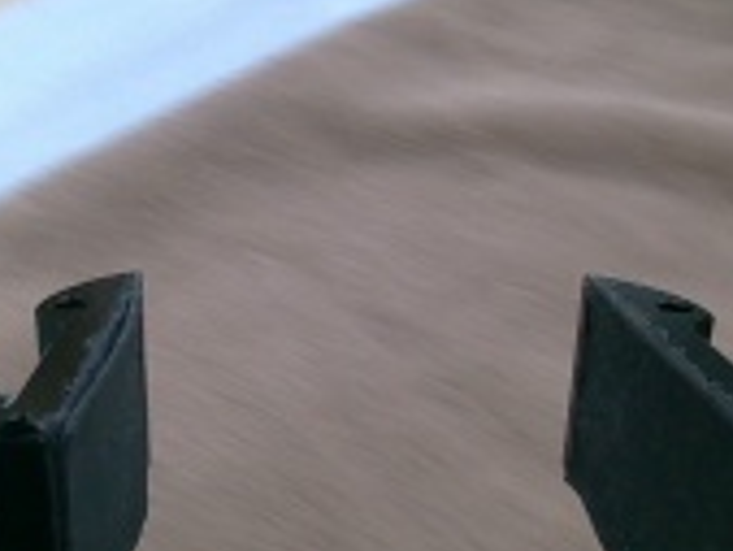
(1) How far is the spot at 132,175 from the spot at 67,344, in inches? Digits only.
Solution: 7.8
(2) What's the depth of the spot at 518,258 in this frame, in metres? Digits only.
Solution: 0.289
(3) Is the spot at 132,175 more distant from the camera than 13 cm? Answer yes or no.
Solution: Yes.
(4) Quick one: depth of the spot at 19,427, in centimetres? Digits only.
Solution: 7.2
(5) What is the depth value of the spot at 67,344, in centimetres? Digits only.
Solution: 8.6
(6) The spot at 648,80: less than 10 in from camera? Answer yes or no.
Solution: No.
